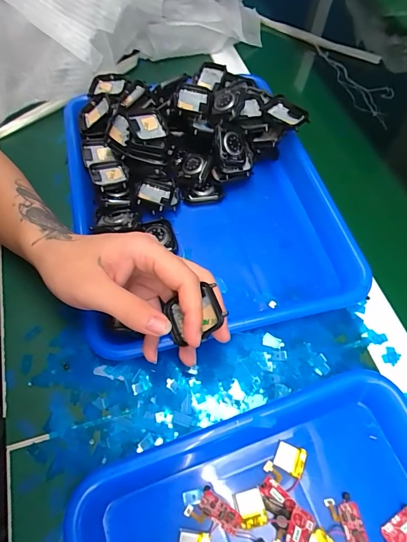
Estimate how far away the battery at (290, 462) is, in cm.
26.5
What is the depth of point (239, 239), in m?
0.34
